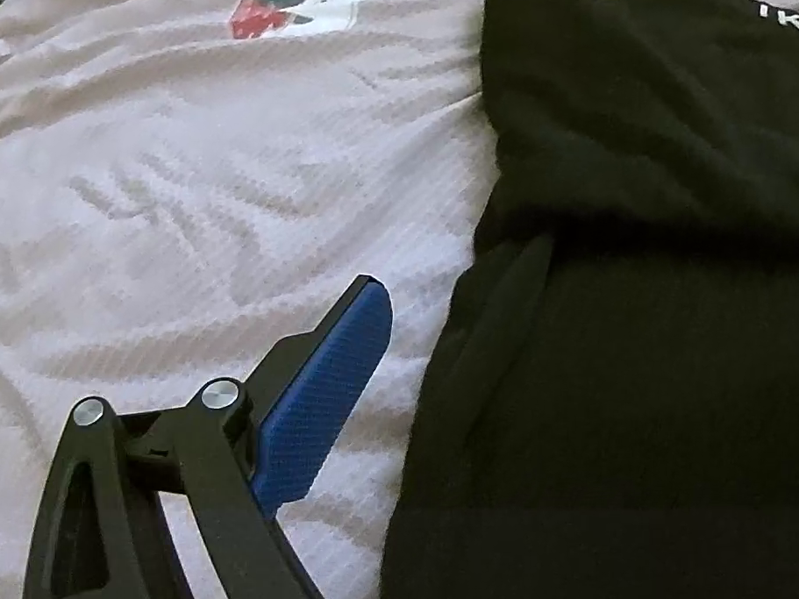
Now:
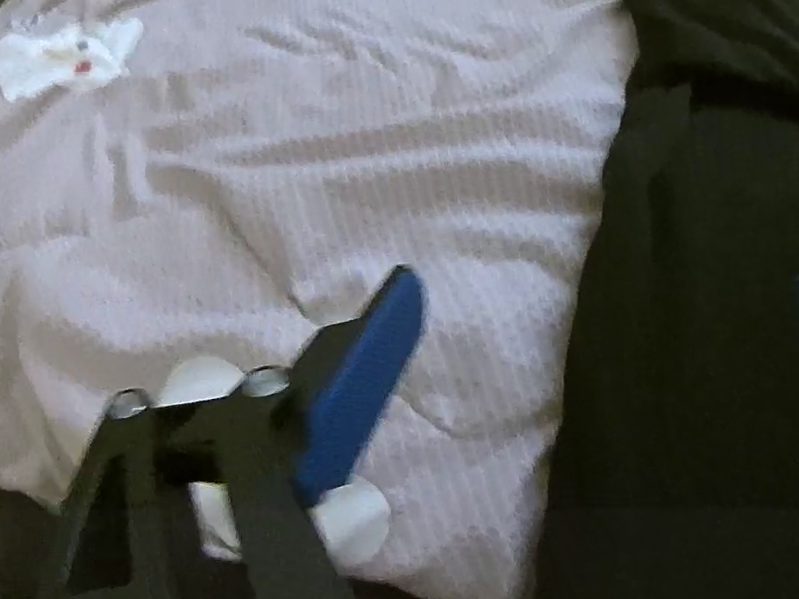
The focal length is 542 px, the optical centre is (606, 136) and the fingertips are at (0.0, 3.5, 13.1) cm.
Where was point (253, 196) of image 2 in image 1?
[53, 426]
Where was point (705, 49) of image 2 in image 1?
[574, 178]
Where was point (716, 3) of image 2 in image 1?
[598, 96]
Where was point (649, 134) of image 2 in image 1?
[475, 342]
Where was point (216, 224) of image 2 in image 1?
[32, 449]
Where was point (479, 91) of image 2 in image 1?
[279, 270]
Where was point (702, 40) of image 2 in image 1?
[571, 163]
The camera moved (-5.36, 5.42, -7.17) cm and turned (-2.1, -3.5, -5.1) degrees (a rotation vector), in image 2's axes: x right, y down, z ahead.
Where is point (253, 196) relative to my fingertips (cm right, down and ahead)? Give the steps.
In image 1: (53, 426)
Lens distortion: too large to triangulate
Depth by eye ≈ 16.9 cm
Right of the camera ≈ -13.1 cm
Down from the camera ≈ 2.2 cm
Offset = (right, down, depth) - fingertips = (-13.1, 2.2, 16.9) - (0.0, 3.5, 13.1) = (-13.1, -1.3, 3.8) cm
Would the fingertips close on that exact spot? no
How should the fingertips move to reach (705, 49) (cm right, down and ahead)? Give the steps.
In image 1: (574, 178)
Lens distortion: small
With the camera's turn undone = (574, 178) rotated by (2.1, 3.5, 5.1) degrees = (604, 156)
Parallax in y = 156 - 49 = 107 px
Pixels from centre = 156 - 136 = 20 px
Depth = (focal length × move down - pixels from centre × move ahead) / parallax = (542 × 5.42 - 20 × (-7.17)) / 107 = (2937.64 - (-143.4)) / 107 = 3081.04 / 107 = 28.8 cm
Right of the camera ≈ 5.4 cm
Down from the camera ≈ -4.7 cm
Offset = (right, down, depth) - fingertips = (5.4, -4.7, 28.8) - (0.0, 3.5, 13.1) = (5.4, -8.2, 15.7) cm
Would the fingertips close on that exact spot? no
